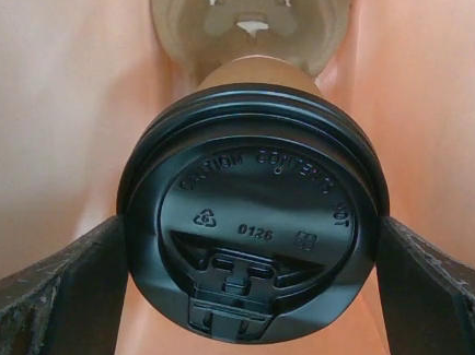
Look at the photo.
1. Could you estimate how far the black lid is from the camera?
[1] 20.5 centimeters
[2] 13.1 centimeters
2
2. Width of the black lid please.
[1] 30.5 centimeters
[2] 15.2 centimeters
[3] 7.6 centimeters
3
